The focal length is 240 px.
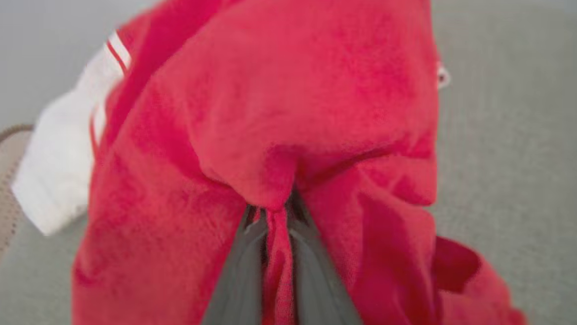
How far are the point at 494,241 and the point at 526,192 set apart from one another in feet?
0.141

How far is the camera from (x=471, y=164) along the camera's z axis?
170 mm

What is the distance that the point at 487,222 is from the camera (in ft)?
0.505

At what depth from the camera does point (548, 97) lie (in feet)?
0.629

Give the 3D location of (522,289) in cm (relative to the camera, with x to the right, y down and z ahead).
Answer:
(13.2, 7.2, 13.9)

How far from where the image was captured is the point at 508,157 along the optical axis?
17.1 cm

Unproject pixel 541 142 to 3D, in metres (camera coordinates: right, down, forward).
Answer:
(0.182, -0.014, 0.175)

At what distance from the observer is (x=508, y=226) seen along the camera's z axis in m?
0.152

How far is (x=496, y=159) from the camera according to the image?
17.1 centimetres

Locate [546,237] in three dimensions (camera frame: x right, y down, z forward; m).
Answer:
(0.156, 0.046, 0.148)

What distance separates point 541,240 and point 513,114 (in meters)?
0.093

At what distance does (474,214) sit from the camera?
0.157 m

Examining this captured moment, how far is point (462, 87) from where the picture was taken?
0.630 feet

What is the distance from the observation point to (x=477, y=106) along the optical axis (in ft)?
0.618

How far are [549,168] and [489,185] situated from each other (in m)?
0.048

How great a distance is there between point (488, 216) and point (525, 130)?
79 mm
